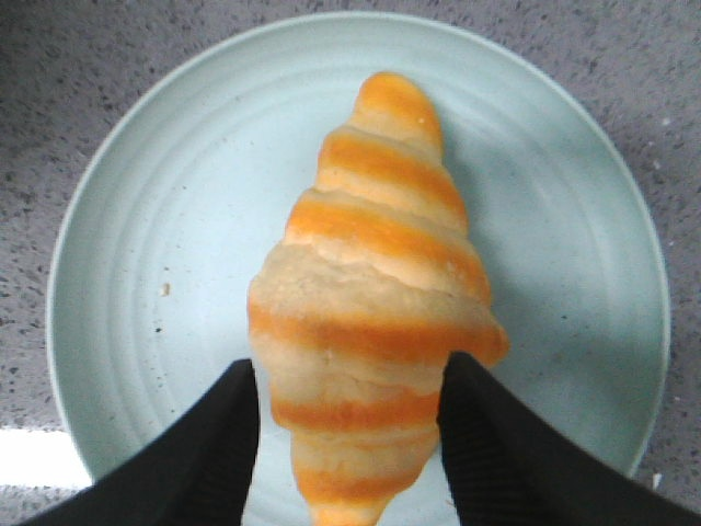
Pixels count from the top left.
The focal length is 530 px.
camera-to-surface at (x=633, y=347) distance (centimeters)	18.7
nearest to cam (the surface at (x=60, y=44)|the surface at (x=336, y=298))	surface at (x=336, y=298)
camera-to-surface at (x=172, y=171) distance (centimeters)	20.0
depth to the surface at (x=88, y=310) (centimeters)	18.4
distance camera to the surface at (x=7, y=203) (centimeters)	20.5
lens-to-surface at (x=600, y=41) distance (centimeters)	22.4
